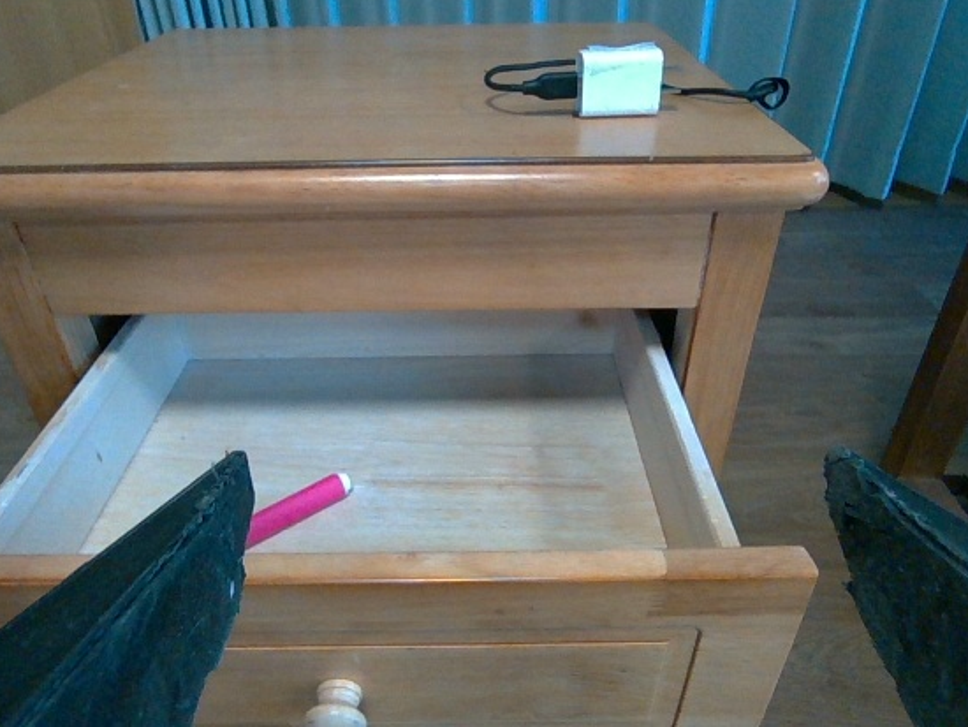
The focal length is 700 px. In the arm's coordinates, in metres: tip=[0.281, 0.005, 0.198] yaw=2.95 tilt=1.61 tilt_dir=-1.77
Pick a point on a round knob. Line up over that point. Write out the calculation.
Round knob: at (338, 696)
Spot straight below the gripper: (524, 708)
Offset right in the picture ≈ -0.068 m
Offset up in the picture ≈ 0.096 m
Picture right, in the arm's axes = (cos(yaw), sin(yaw)) = (cos(2.95), sin(2.95)) = (-0.982, 0.190)
Picture up, in the arm's axes = (-sin(yaw), cos(yaw)) = (-0.190, -0.982)
Move = offset right × picture right + offset up × picture up = -0.068 × (-0.982, 0.190) + 0.096 × (-0.190, -0.982) = (0.049, -0.107) m
Target = tip + move = (0.281, 0.005) + (0.049, -0.107) = (0.330, -0.102) m
Distance to move = √(0.049² + (-0.107)²) = 0.118 m
Lined up before moving (within 0.02 m)? 0.118 ≥ 0.02, so no
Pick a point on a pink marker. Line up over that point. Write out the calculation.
Pink marker: at (296, 507)
Spot straight below the gripper: (524, 708)
Offset right in the picture ≈ -0.117 m
Offset up in the picture ≈ 0.224 m
Picture right, in the arm's axes = (cos(yaw), sin(yaw)) = (cos(2.95), sin(2.95)) = (-0.982, 0.190)
Picture up, in the arm's axes = (-sin(yaw), cos(yaw)) = (-0.190, -0.982)
Move = offset right × picture right + offset up × picture up = -0.117 × (-0.982, 0.190) + 0.224 × (-0.190, -0.982) = (0.072, -0.242) m
Target = tip + move = (0.281, 0.005) + (0.072, -0.242) = (0.353, -0.237) m
Distance to move = √(0.072² + (-0.242)²) = 0.252 m
Lined up before moving (within 0.02 m)? 0.252 ≥ 0.02, so no
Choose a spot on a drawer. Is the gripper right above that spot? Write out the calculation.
Drawer: at (530, 560)
Spot straight below the gripper: (524, 708)
Offset right in the picture ≈ 0.009 m
Offset up in the picture ≈ 0.106 m
Picture right, in the arm's axes = (cos(yaw), sin(yaw)) = (cos(2.95), sin(2.95)) = (-0.982, 0.190)
Picture up, in the arm's axes = (-sin(yaw), cos(yaw)) = (-0.190, -0.982)
Move = offset right × picture right + offset up × picture up = 0.009 × (-0.982, 0.190) + 0.106 × (-0.190, -0.982) = (-0.029, -0.102) m
Target = tip + move = (0.281, 0.005) + (-0.029, -0.102) = (0.252, -0.097) m
Distance to move = √((-0.029)² + (-0.102)²) = 0.106 m
Lined up (within 0.02 m)? 0.106 ≥ 0.02, so no
